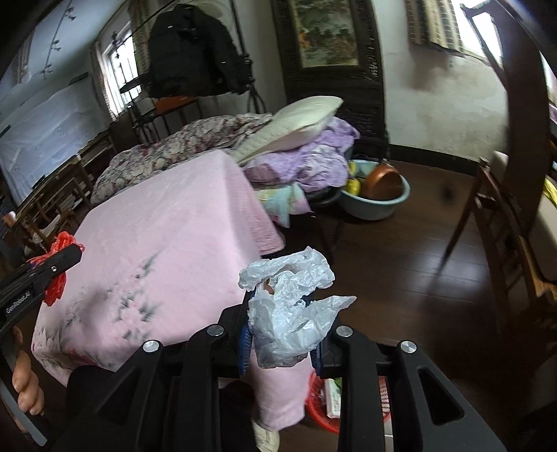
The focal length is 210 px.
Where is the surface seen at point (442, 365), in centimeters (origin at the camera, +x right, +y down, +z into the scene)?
(49.8, 39.2, 42.5)

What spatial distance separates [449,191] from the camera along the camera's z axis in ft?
3.277

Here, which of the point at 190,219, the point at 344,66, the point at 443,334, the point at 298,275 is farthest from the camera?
the point at 344,66

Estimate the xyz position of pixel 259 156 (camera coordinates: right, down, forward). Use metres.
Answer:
(-0.064, -0.250, 0.630)

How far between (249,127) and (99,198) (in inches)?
44.37

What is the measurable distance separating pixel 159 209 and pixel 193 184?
83 millimetres

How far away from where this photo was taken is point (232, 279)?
205 millimetres

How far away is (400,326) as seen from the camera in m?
0.566

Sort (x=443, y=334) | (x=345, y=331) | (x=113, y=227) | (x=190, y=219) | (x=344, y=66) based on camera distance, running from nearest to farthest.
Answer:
(x=345, y=331) < (x=190, y=219) < (x=113, y=227) < (x=443, y=334) < (x=344, y=66)

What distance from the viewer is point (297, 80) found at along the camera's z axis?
1.006m

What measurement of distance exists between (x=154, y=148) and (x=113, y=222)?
1.136 m

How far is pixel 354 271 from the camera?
76.3cm

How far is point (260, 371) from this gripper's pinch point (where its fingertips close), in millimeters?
123

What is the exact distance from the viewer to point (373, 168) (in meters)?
0.884

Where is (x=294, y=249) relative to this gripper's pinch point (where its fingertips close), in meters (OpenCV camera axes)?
(0.059, 0.014, 0.761)

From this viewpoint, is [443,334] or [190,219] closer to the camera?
[190,219]

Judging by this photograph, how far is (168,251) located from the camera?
24.8cm

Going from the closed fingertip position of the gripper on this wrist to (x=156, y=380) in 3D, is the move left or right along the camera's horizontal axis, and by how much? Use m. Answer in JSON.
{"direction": "left", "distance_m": 0.040}

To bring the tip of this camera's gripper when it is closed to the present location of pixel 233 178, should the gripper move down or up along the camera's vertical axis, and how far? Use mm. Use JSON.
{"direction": "up", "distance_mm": 184}

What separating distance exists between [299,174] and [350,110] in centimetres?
75.2

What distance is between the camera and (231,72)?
36.72 inches

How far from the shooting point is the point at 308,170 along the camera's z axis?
1.918 feet

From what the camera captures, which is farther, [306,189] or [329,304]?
[306,189]

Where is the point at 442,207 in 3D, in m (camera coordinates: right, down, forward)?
(0.882, -0.160, 0.910)

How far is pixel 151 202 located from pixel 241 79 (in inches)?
42.84

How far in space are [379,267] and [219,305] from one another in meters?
0.711

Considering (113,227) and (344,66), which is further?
(344,66)
